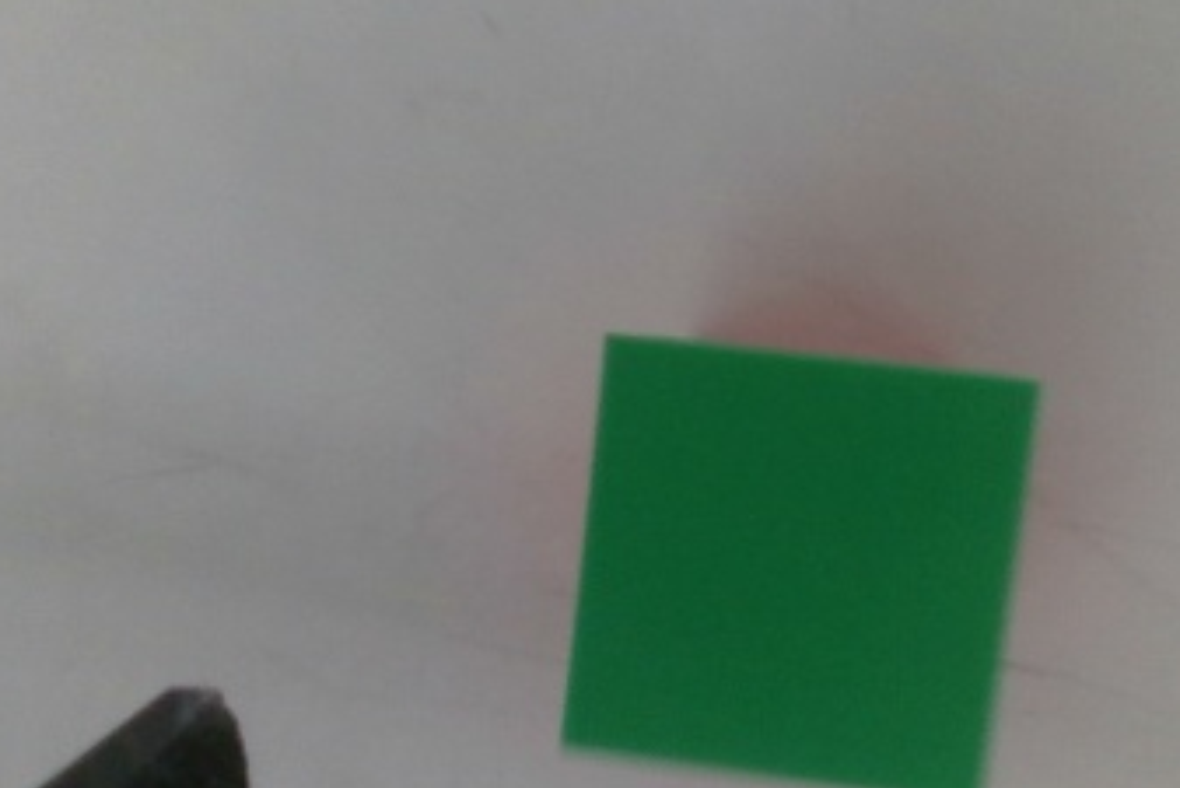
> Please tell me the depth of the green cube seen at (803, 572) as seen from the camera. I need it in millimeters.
182mm
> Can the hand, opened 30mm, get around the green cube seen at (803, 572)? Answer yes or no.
no
